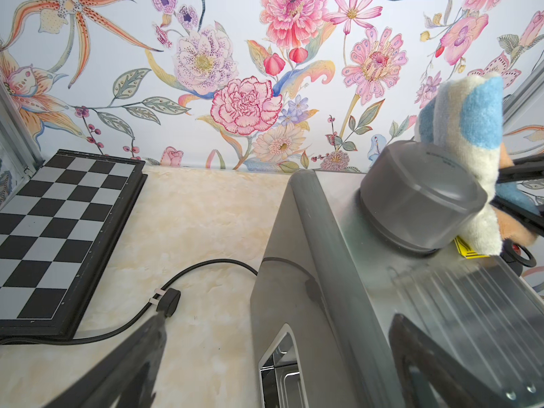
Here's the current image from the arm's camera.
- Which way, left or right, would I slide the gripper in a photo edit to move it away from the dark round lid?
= left
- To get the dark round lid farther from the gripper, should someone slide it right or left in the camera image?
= right
